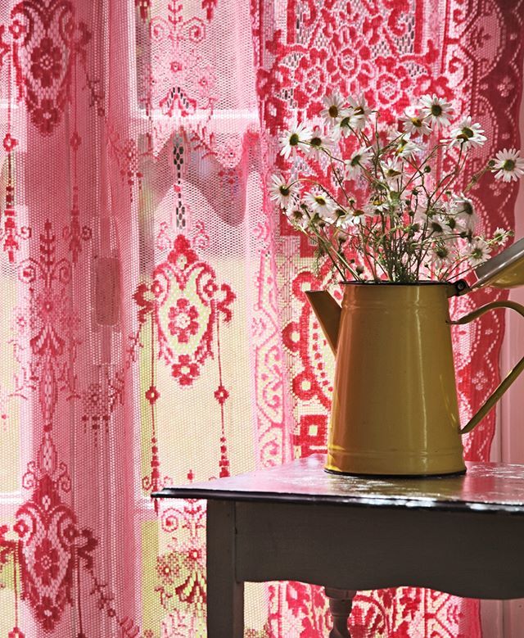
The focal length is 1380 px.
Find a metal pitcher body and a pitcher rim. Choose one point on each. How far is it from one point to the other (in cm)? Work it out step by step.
Metal pitcher body: pixel (395, 382), depth ~ 156.5 cm
Pitcher rim: pixel (397, 282), depth ~ 157.4 cm
Difference in the image plane ~ 11.4 cm
Depth difference = 157.4 - 156.5 = 0.9 cm
Straight-line distance = sqrt(difference in the image plane**2 + depth difference**2) = sqrt(11.4**2 + 0.9**2) = 11.4 cm
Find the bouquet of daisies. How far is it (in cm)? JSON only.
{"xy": [390, 189], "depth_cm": 161.0}
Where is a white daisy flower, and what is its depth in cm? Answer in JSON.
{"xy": [467, 134], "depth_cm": 158.5}
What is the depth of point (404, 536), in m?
1.446
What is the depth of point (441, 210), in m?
1.600
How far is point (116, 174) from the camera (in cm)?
191.9
